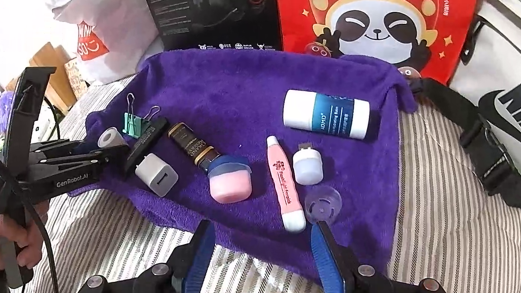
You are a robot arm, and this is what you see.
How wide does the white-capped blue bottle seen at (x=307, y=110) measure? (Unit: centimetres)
About 3.3 cm, judging by the image.
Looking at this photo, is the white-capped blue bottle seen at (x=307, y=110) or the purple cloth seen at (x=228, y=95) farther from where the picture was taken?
I'd go with the purple cloth.
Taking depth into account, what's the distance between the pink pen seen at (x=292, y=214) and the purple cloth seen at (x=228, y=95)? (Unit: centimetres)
Roughly 16.5 cm.
